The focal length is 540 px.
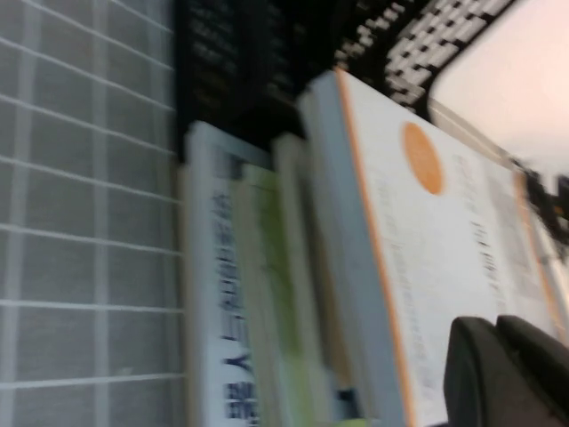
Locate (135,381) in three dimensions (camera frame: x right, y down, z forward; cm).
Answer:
(-8.0, 8.9, 29.9)

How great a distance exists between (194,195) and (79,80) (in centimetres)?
12.0

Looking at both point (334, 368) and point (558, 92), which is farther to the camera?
point (558, 92)

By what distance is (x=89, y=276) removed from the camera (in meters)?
0.303

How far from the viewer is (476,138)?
954mm

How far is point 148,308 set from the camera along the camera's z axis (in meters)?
0.323

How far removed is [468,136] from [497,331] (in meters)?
0.896

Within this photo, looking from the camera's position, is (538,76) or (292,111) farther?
(538,76)

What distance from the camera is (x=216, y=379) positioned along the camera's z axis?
0.285 meters

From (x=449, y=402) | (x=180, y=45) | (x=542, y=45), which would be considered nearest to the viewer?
(x=449, y=402)

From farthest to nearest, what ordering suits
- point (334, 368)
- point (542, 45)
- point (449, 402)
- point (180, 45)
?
1. point (542, 45)
2. point (180, 45)
3. point (334, 368)
4. point (449, 402)

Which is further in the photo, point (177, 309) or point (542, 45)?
point (542, 45)

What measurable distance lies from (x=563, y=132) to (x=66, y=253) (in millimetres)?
989

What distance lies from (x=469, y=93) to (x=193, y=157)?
62.8 cm

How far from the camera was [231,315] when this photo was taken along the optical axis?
0.309 meters

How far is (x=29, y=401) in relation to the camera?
0.840ft

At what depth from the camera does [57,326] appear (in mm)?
280

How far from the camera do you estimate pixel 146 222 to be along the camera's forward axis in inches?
13.61

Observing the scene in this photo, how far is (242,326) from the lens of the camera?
31.1 centimetres

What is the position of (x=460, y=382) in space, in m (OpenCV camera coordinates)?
(0.034, 0.031, 0.103)

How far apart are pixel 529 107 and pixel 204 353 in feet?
2.686

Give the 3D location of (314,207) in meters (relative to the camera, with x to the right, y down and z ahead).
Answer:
(0.021, -0.008, 0.341)

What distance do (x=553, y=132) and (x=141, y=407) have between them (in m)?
0.965
